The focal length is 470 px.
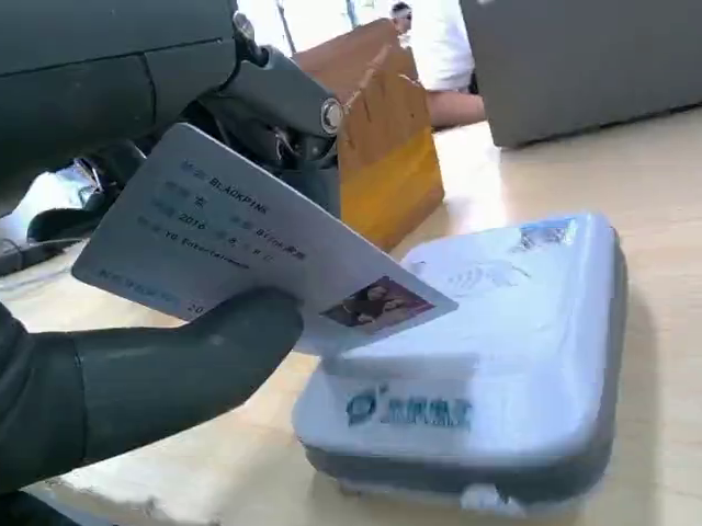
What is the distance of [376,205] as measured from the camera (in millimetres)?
291

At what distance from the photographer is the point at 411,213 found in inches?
12.97

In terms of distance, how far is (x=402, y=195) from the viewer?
12.44 inches

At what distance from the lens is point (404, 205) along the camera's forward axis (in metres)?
0.319

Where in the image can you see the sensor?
[505,362]

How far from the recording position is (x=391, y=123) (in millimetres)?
299

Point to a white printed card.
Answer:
(250, 248)
